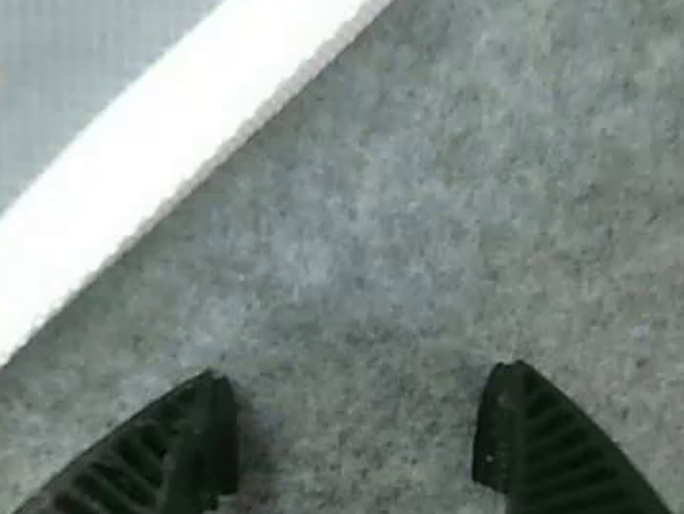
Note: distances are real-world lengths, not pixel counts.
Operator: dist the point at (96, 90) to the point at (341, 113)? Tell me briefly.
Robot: roughly 31 mm
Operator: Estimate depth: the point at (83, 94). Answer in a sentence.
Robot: The camera is 107 mm from the point at (83, 94).
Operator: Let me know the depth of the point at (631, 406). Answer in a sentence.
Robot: The depth is 120 mm.
